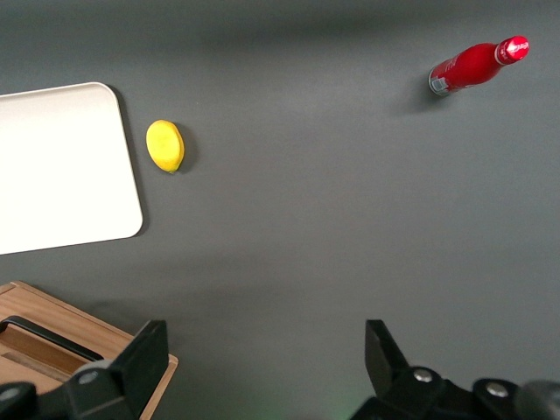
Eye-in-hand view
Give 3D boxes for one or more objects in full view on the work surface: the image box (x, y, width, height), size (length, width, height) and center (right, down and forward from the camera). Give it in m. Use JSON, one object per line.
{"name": "red bottle", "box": [429, 36, 100, 59], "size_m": [0.045, 0.041, 0.190], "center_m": [0.263, -0.199, 0.475]}

